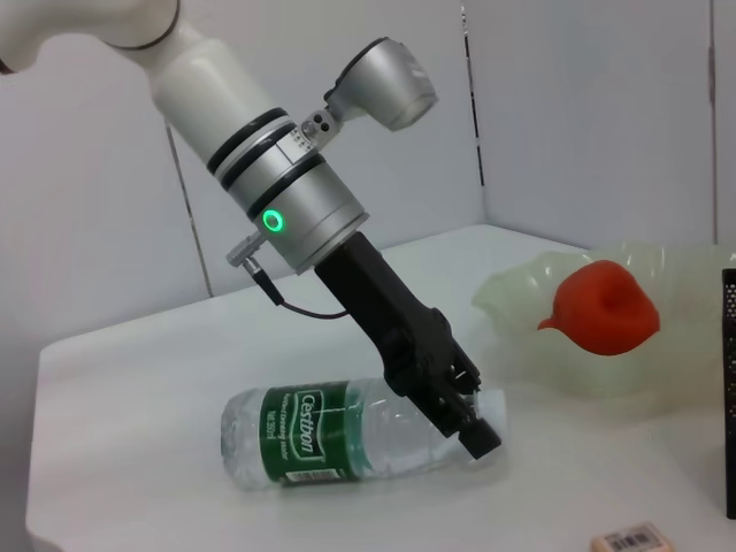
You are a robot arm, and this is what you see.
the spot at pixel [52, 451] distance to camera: 542 mm
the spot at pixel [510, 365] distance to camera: 555 mm
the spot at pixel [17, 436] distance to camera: 801 mm
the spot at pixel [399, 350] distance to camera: 385 mm
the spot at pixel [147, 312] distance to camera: 841 mm
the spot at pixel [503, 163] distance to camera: 915 mm
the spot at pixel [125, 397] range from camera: 616 mm
